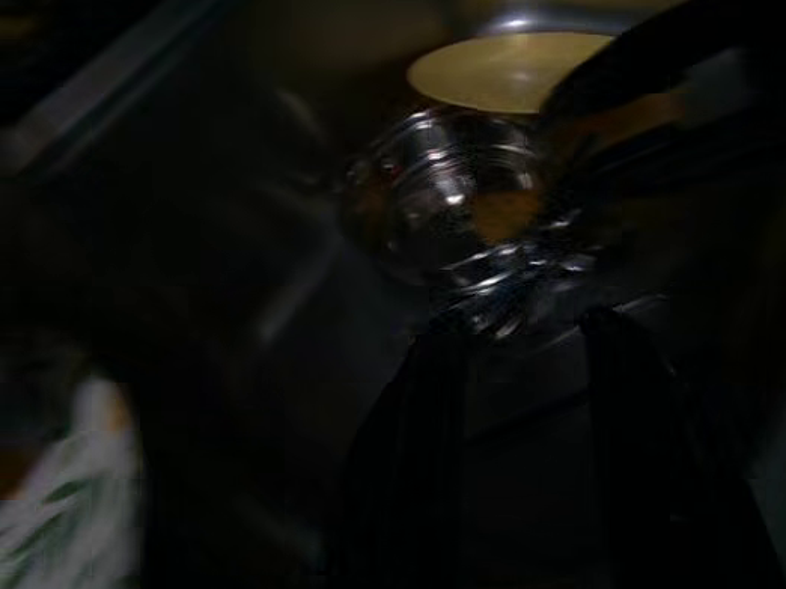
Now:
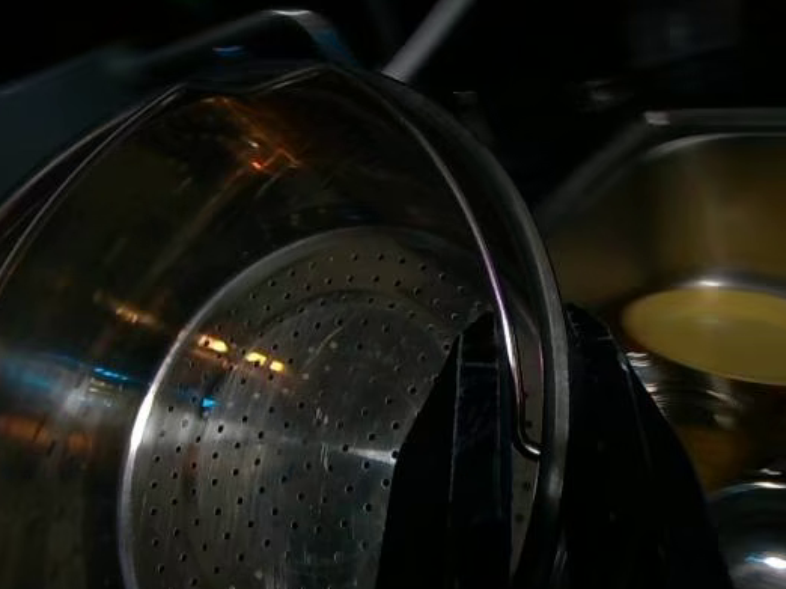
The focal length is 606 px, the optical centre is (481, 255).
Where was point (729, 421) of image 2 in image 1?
[529, 176]
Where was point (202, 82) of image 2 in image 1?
moved
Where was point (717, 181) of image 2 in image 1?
out of view
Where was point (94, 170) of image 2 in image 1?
out of view
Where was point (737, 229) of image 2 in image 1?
out of view
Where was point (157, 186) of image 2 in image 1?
out of view
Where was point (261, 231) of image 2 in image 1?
out of view
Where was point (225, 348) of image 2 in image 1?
out of view
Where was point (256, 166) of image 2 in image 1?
out of view
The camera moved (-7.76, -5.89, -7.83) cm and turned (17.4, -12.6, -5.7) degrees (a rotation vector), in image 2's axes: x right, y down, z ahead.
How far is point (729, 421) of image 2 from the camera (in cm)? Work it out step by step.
Same point in image 1: (529, 176)
Lens distortion: small
Without the rotation = (529, 176) rotated by (-17.4, 12.6, 5.7) degrees = (668, 375)
Disparity in x = 668 - 729 = -61 px
Pixels from centre = 668 - 481 = 187 px
Depth = (focal length × move right - pixels from centre × move ahead) / disparity = (606 × (-7.76) - 187 × (-7.83)) / (-61) = (-4702.56 - (-1464.21)) / (-61) = -3238.35 / (-61) = 53.1 cm
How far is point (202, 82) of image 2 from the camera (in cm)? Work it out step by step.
Same point in image 1: it moved, so can't triangulate
Depth ≈ 13.6 cm
